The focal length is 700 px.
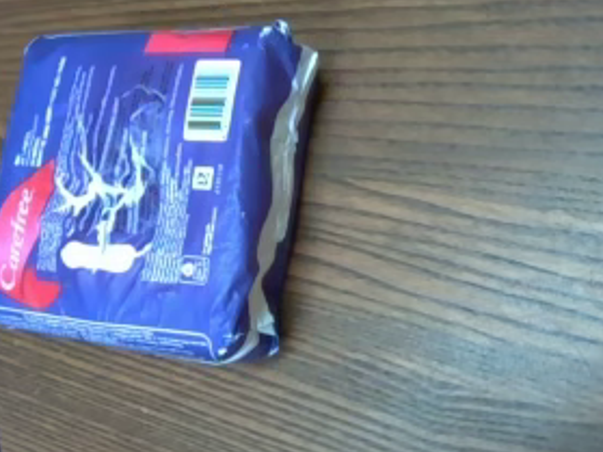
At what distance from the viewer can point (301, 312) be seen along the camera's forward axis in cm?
29.8

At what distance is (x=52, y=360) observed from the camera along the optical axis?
340 millimetres

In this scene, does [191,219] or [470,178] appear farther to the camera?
[470,178]

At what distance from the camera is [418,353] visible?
276 millimetres

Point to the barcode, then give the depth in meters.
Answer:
(215, 100), 0.265 meters

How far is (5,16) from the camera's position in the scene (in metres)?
0.397

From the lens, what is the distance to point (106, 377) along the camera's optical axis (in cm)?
32.7

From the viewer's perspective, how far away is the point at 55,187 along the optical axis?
28.7cm

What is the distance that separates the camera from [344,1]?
32.0 centimetres

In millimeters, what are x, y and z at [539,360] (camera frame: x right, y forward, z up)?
(90, 260, -50)

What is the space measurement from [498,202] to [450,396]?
0.258ft

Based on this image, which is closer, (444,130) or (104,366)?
(444,130)

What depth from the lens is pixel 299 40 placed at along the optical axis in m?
0.324

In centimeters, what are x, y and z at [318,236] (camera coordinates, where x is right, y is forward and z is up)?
(0.8, 30.2, -0.4)

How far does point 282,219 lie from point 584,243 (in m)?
0.118

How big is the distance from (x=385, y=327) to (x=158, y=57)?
14.1 cm

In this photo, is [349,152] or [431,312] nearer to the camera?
[431,312]

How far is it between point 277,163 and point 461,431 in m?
0.124
